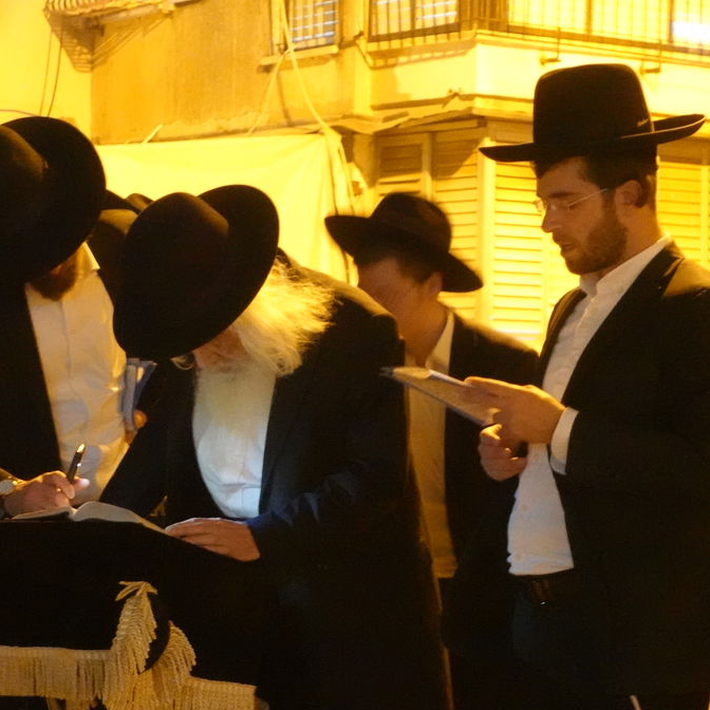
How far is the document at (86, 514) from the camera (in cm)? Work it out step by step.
Opposite edges: (10, 519), (163, 530)
Real span ≈ 26.9 cm
Span in pixels = √((163 − 10)² + (530 − 519)²) = 153 px
Focal length ≈ 2870 px
Depth = focal length × real span / span in pixels = 2870 × 26.9 / 153 = 504.6 cm
